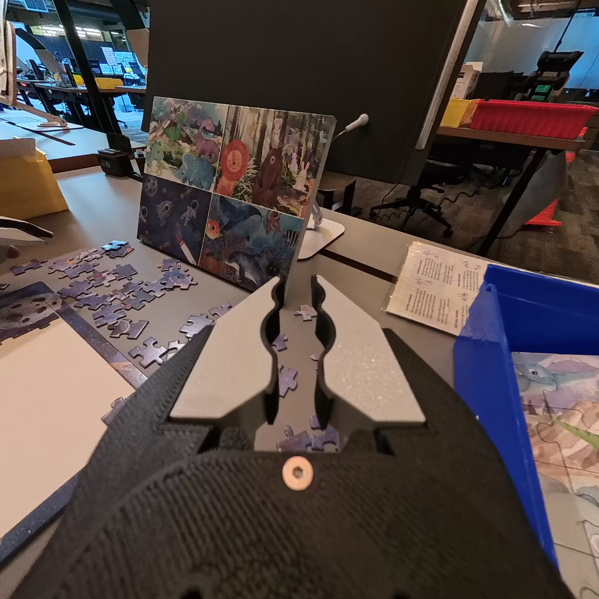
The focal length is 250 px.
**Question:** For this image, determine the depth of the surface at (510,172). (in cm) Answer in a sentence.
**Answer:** Seen from the camera, the surface at (510,172) lies at a depth of 325.0 cm.

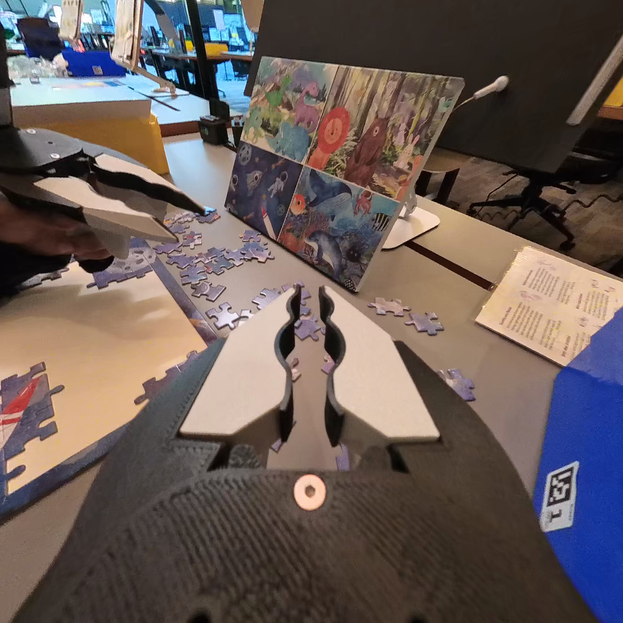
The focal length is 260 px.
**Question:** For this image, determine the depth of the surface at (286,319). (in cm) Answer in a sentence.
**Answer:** Seen from the camera, the surface at (286,319) lies at a depth of 10.5 cm.

